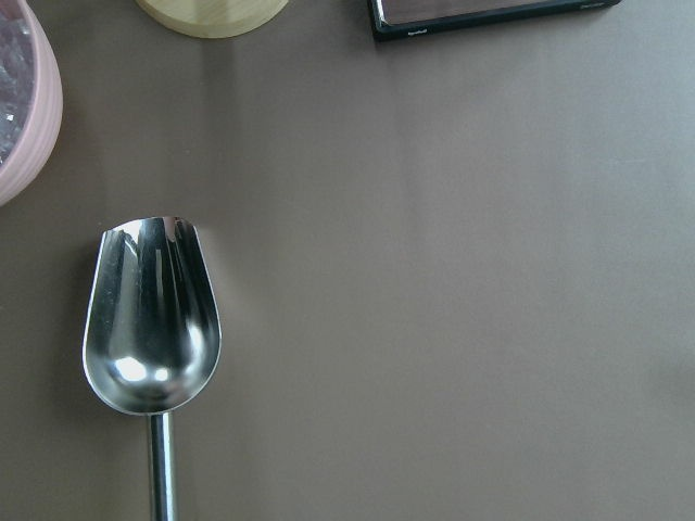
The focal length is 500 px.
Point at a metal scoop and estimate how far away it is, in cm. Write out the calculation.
Pixel: (150, 346)
Edge pixels: (83, 355), (210, 376)
Size in the image = √((210 - 83)² + (376 - 355)²) = 129 px
Real size ≈ 9.0 cm
Depth = focal length × real size / size in the image = 500 × 9.0 / 129 = 34.9 cm
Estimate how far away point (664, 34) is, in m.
0.417
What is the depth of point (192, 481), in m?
0.390
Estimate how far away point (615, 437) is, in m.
0.406
